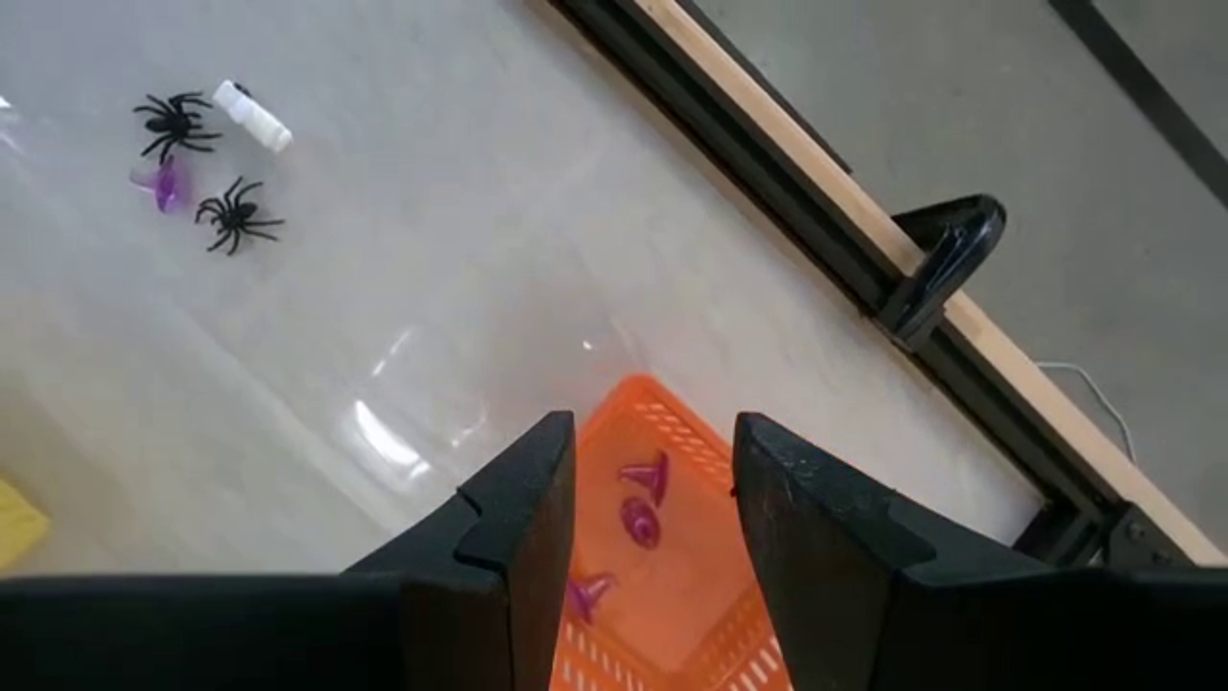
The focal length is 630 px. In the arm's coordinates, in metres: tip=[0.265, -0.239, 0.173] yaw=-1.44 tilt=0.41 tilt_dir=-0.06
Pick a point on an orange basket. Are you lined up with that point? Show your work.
Orange basket: at (676, 632)
Going straight down, the gripper lands at: (611, 405)
Offset right in the image ~ 0.035 m
Offset up in the image ~ -0.107 m
Image right, in the arm's axes = (cos(yaw), sin(yaw)) = (cos(-1.44), sin(-1.44)) = (0.130, -0.991)
Image up, in the arm's axes = (-sin(yaw), cos(yaw)) = (0.991, 0.130)
Move = offset right * image right + offset up * image up = 0.035 * (0.130, -0.991) + (-0.107) * (0.991, 0.130) = (-0.101, -0.049) m
New position = tip + move = (0.265, -0.239) + (-0.101, -0.049) = (0.164, -0.288) m
Length of the move = sqrt((-0.101)**2 + (-0.049)**2) = 0.112 m
Lined up (within 0.02 m)? 0.112 >= 0.02, so no
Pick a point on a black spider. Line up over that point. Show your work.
Black spider: at (233, 212)
Going straight down, the gripper lands at: (611, 405)
Offset right in the image ~ -0.156 m
Offset up in the image ~ 0.079 m
Image right, in the arm's axes = (cos(yaw), sin(yaw)) = (cos(-1.44), sin(-1.44)) = (0.130, -0.991)
Image up, in the arm's axes = (-sin(yaw), cos(yaw)) = (0.991, 0.130)
Move = offset right * image right + offset up * image up = -0.156 * (0.130, -0.991) + 0.079 * (0.991, 0.130) = (0.058, 0.165) m
New position = tip + move = (0.265, -0.239) + (0.058, 0.165) = (0.323, -0.074) m
Length of the move = sqrt(0.058**2 + 0.165**2) = 0.175 m
Lined up to begin with (within 0.02 m)? 0.175 >= 0.02, so no
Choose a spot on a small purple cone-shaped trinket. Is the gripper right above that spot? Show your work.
Small purple cone-shaped trinket: at (649, 473)
Going straight down, the gripper lands at: (611, 405)
Offset right in the image ~ 0.022 m
Offset up in the image ~ -0.033 m
Image right, in the arm's axes = (cos(yaw), sin(yaw)) = (cos(-1.44), sin(-1.44)) = (0.130, -0.991)
Image up, in the arm's axes = (-sin(yaw), cos(yaw)) = (0.991, 0.130)
Move = offset right * image right + offset up * image up = 0.022 * (0.130, -0.991) + (-0.033) * (0.991, 0.130) = (-0.030, -0.026) m
New position = tip + move = (0.265, -0.239) + (-0.030, -0.026) = (0.235, -0.265) m
Length of the move = sqrt((-0.030)**2 + (-0.026)**2) = 0.040 m
Lined up (within 0.02 m)? 0.040 >= 0.02, so no
